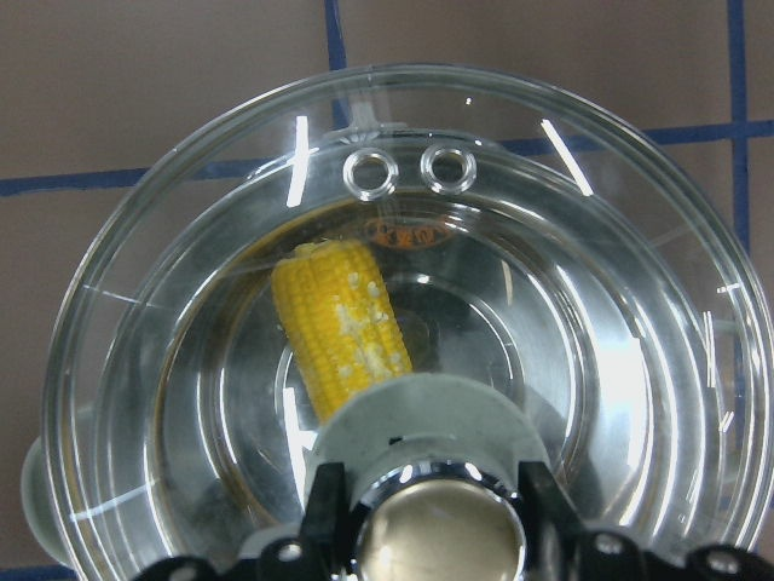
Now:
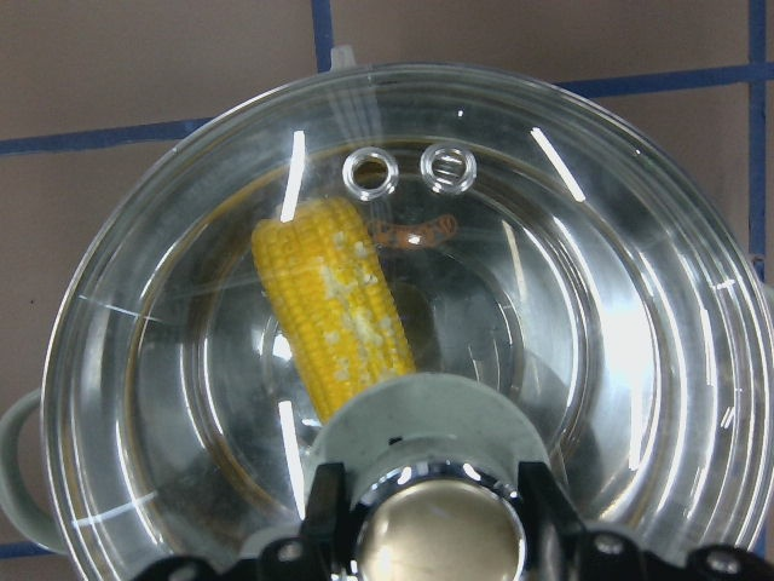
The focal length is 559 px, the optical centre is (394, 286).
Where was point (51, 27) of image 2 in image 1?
[86, 75]
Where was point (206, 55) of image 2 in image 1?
[229, 104]
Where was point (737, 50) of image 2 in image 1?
[719, 109]
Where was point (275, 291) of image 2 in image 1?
[292, 326]
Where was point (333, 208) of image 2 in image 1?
[348, 250]
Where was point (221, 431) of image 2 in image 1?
[235, 460]
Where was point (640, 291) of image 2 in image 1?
[633, 332]
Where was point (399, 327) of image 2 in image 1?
[408, 362]
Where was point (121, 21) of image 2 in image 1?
[152, 71]
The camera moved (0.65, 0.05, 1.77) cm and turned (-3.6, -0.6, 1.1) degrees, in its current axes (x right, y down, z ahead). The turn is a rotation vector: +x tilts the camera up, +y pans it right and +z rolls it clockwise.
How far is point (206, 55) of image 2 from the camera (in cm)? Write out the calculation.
Match in image 1: (229, 104)
Lens distortion: small
Corrected for the turn = (229, 104) rotated by (3.6, 0.6, -1.1) degrees = (228, 68)
Disparity in x = 228 − 206 = 22 px
Pixels from centre = 228 − 394 = -166 px
Depth = (focal length × move right − pixels from centre × move ahead) ÷ disparity = (559 × 0.65 − (-166) × 1.77) ÷ 22 = (363.35 − (-293.82)) ÷ 22 = 657.17 ÷ 22 = 29.9 cm
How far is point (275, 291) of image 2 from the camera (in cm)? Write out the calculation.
Match in image 1: (292, 326)
Lens distortion: small
Corrected for the turn = (292, 326) rotated by (3.6, 0.6, -1.1) degrees = (299, 293)
Disparity in x = 299 − 275 = 24 px
Pixels from centre = 299 − 394 = -95 px
Depth = (focal length × move right − pixels from centre × move ahead) ÷ disparity = (559 × 0.65 − (-95) × 1.77) ÷ 24 = (363.35 − (-168.15)) ÷ 24 = 531.5 ÷ 24 = 22.1 cm
